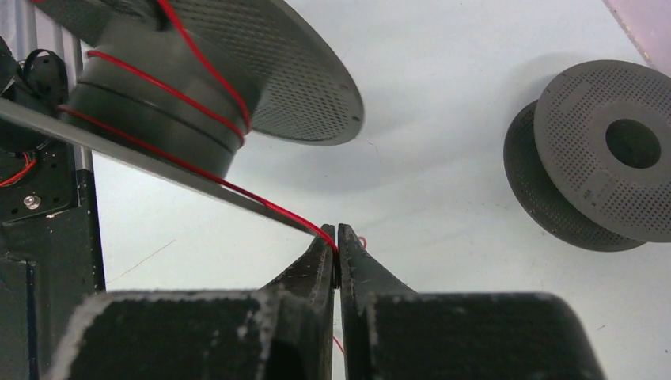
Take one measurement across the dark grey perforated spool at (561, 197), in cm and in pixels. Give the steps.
True span ≈ 16.6 cm
Edges: (509, 128), (602, 250)
Apparent span = √((602 - 509)² + (250 - 128)²) = 153 px
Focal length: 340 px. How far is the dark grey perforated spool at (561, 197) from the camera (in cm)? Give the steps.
Depth = focal length × true span / apparent span = 340 × 16.6 / 153 = 36.9 cm
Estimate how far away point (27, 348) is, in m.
0.309
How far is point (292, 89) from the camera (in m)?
0.158
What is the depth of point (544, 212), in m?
0.369
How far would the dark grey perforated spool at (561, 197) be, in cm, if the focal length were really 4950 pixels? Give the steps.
Depth = focal length × true span / apparent span = 4950 × 16.6 / 153 = 537.1 cm
